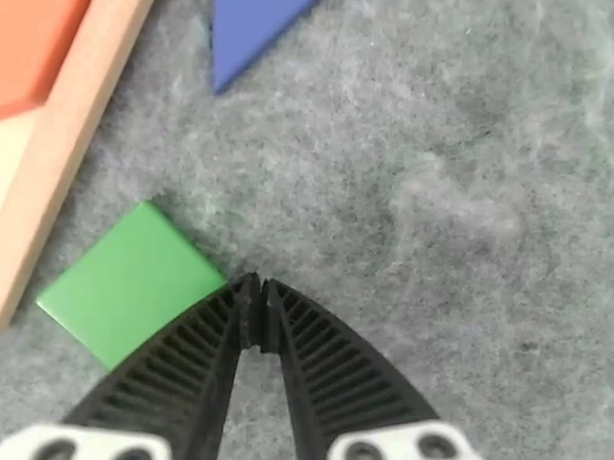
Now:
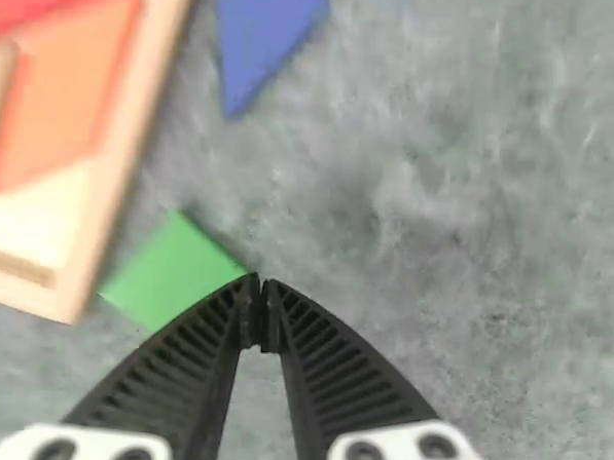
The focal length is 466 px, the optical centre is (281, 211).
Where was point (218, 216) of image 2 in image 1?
[195, 210]
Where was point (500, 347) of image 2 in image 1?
[530, 384]
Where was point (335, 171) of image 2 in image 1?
[343, 163]
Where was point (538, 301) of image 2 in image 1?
[576, 329]
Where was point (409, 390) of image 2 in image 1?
on the gripper
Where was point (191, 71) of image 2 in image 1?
[172, 28]
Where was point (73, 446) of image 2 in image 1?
on the gripper
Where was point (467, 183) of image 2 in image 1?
[501, 181]
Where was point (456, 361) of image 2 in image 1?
[478, 401]
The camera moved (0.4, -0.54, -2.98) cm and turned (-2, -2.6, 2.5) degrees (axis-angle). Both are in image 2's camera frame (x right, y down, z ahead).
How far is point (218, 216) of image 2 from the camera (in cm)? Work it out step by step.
Match in image 1: (195, 210)
Lens distortion: small
Without the rotation = (195, 210) rotated by (2, 2.6, -2.5) degrees = (216, 197)
Disparity in y = 197 - 216 = -19 px
Pixels from centre = 197 - 211 = -14 px
Depth = (focal length * move down - pixels from centre * move ahead) / disparity = (466 * (-0.54) - (-14) * (-2.98)) / (-19) = (-251.64 - 41.72) / (-19) = -293.36 / (-19) = 15.4 cm
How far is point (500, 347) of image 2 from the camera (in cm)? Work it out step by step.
Match in image 1: (530, 384)
Lens distortion: small
Without the rotation = (530, 384) rotated by (2, 2.6, -2.5) degrees = (562, 358)
Disparity in x = 562 - 500 = 62 px
Pixels from centre = 562 - 281 = 281 px
Depth = (focal length * move right - pixels from centre * move ahead) / disparity = (466 * 0.4 - 281 * (-2.98)) / 62 = (186.4 - (-837.38)) / 62 = 1023.78 / 62 = 16.5 cm
